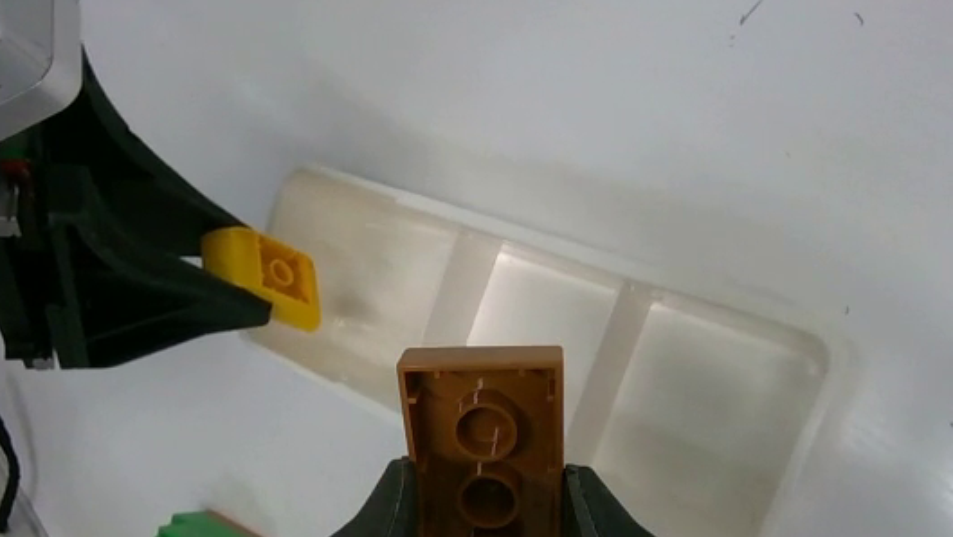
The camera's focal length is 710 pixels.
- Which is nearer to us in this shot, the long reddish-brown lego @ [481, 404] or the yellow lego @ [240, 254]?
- the long reddish-brown lego
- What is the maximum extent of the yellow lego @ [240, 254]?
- 6.2cm
